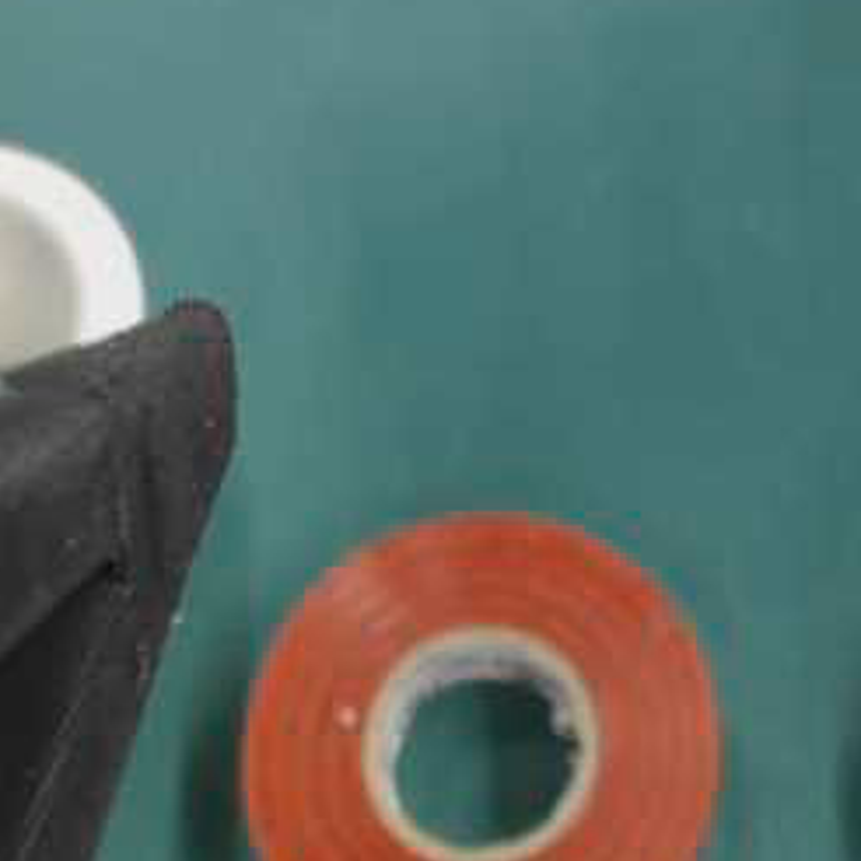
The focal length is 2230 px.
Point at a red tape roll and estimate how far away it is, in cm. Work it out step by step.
Pixel: (456, 600)
Opposite edges: (243, 759), (719, 759)
Apparent size = 719 - 243 = 476 px
Real size ≈ 7.4 cm
Depth = focal length · real size / apparent size = 2230 · 7.4 / 476 = 34.7 cm
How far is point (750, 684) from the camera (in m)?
0.37
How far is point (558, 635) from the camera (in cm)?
35.3
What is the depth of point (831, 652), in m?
0.37
